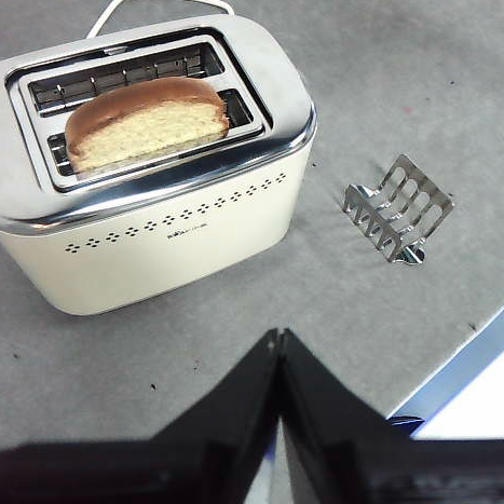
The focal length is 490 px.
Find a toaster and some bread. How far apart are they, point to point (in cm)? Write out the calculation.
Toaster: at (104, 240), depth ≈ 33.5 cm
Bread: at (154, 118), depth ≈ 30.9 cm
Gap in the image plane ≈ 8.7 cm
Depth gap = 33.5 - 30.9 = 2.6 cm
Total distance = sqrt(gap in the image plane^2 + depth gap^2) = sqrt(8.7^2 + 2.6^2) = 9.1 cm
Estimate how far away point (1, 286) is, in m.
0.463
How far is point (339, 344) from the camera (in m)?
0.477
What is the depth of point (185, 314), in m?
0.472
